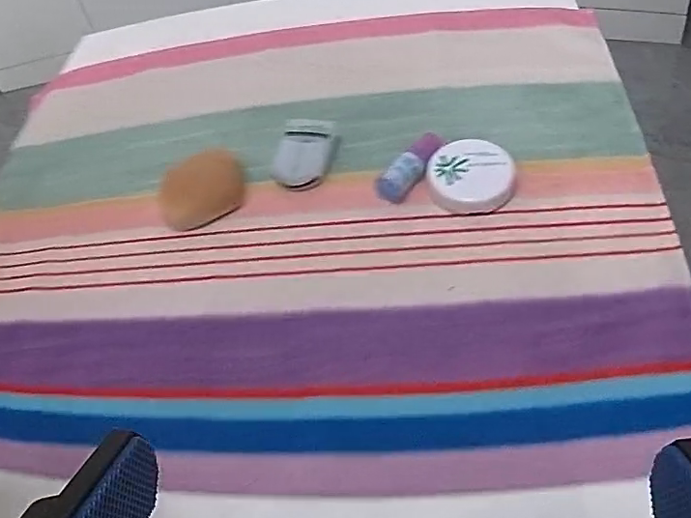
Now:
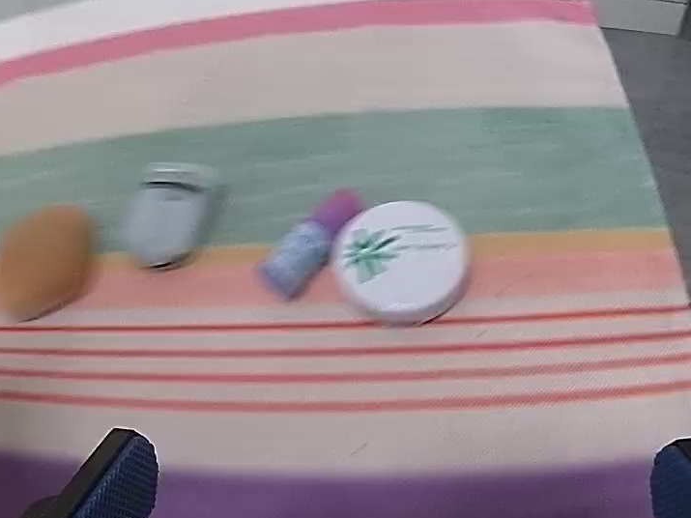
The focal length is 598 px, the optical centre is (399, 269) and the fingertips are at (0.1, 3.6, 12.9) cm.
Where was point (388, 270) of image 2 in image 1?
[463, 178]
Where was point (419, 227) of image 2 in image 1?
[482, 153]
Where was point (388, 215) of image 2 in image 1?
[461, 147]
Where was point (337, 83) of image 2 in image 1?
[414, 70]
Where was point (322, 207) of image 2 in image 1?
[415, 144]
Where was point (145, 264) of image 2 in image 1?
[289, 185]
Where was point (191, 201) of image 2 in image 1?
[321, 143]
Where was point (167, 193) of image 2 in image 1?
[303, 139]
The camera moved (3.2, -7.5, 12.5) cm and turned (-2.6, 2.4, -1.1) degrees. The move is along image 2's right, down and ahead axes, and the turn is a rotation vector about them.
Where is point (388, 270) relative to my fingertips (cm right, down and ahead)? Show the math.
In image 1: (463, 178)
Lens distortion: small
With the camera's turn undone = (463, 178) rotated by (2.6, -2.4, 1.1) degrees = (440, 151)
Shift in y = 151 - 270 = -119 px
Pixels from centre = 151 - 269 = -118 px
Depth = (focal length · move down - pixels from centre · move ahead) / shift = (598 · (-7.5) - (-118) · 12.5) / (-119) = (-4485 - (-1475)) / (-119) = -3010 / (-119) = 25.3 cm
Right of the camera = (x - centre x) · depth / focal length = (388 - 399) · 25.3 / 598 = -0.5 cm
Down from the camera = (y - centre y) · depth / focal length = (270 - 269) · 25.3 / 598 = 0.0 cm
From the fingertips = (right, down, depth) - fingertips = (-0.5, 0.0, 25.3) - (0.1, 3.6, 12.9) = (-0.6, -3.6, 12.4) cm
Between the fingers? no
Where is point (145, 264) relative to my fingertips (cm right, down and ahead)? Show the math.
In image 1: (289, 185)
Lens distortion: too large to triangulate
Depth by eye ≈ 26.9 cm
Right of the camera ≈ -12.2 cm
Down from the camera ≈ -0.3 cm
From the fingertips = (right, down, depth) - fingertips = (-12.2, -0.3, 26.9) - (0.1, 3.6, 12.9) = (-12.3, -3.9, 14.0) cm
Between the fingers? no
